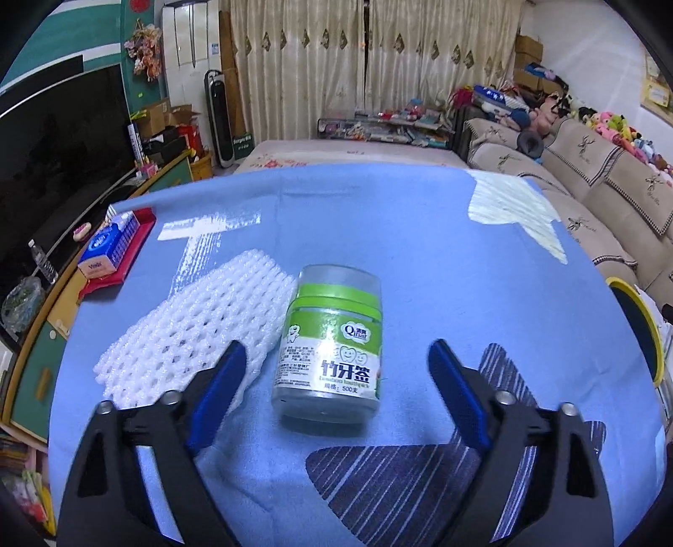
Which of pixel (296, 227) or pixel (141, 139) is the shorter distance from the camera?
pixel (296, 227)

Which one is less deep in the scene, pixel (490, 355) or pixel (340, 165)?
pixel (490, 355)

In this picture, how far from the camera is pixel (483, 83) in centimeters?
around 173.4 centimetres

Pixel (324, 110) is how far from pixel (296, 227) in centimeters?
around 253.6 centimetres

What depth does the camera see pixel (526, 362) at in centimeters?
around 13.7 centimetres

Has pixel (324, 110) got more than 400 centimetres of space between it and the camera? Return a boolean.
false

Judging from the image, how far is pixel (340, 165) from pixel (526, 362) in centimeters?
around 26.5 centimetres

